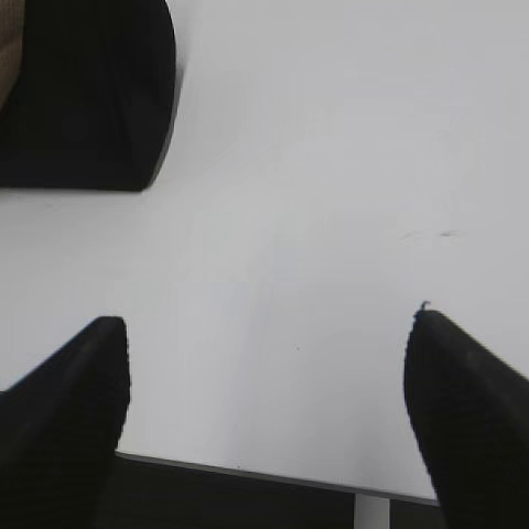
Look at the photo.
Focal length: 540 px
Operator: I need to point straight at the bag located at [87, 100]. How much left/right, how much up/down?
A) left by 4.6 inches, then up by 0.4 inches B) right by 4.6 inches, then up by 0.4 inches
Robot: A
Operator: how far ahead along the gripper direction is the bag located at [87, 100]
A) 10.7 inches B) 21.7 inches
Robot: A
